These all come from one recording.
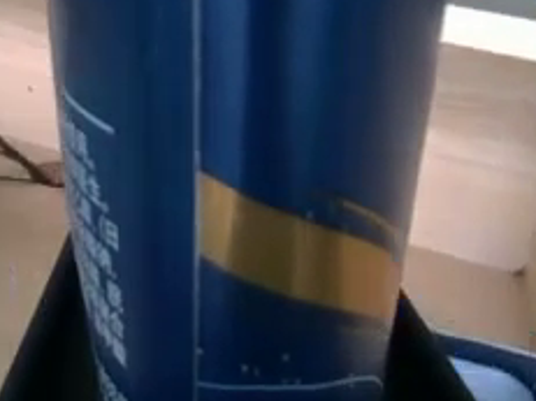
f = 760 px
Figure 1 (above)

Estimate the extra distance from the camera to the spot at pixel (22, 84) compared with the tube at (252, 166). Approximately 0.512 m.
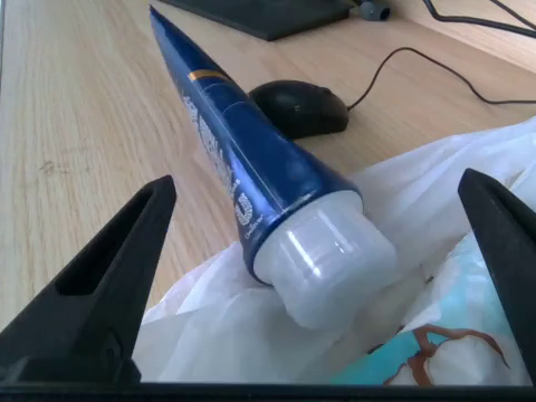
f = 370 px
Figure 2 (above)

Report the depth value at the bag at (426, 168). Roughly 0.192 m.
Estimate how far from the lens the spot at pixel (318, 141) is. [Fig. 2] Approximately 0.280 m.
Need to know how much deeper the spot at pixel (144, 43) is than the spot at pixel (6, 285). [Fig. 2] Close to 0.213 m.
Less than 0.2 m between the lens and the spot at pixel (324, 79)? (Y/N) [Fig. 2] N
